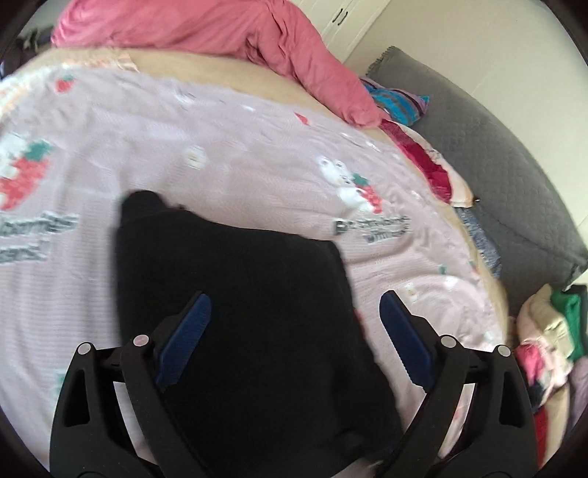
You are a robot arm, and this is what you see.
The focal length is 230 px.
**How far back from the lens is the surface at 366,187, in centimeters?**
45.3cm

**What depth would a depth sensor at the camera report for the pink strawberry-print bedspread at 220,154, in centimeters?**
28.8cm

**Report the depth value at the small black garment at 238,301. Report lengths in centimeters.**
16.0cm

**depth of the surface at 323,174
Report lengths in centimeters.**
38.6cm

